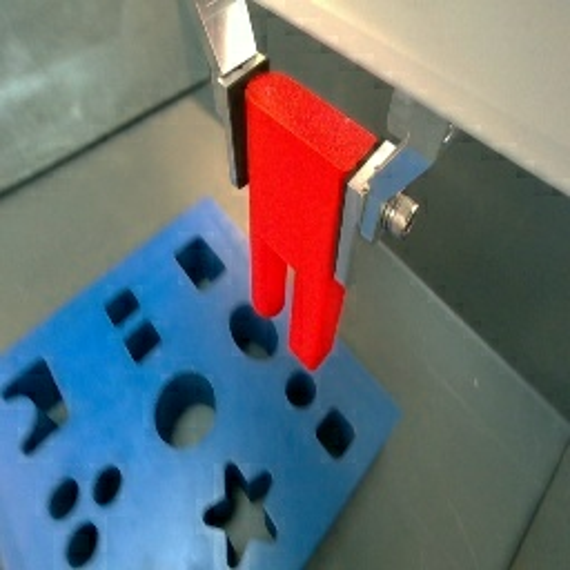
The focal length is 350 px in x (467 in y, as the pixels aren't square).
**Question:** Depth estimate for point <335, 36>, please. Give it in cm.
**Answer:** Around 9 cm

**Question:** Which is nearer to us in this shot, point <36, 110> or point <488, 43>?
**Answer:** Point <488, 43>

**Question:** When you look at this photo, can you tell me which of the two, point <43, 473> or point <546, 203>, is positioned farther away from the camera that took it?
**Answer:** Point <546, 203>

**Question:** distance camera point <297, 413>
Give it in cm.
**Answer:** Around 25 cm

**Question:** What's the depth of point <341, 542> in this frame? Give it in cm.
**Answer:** Around 25 cm

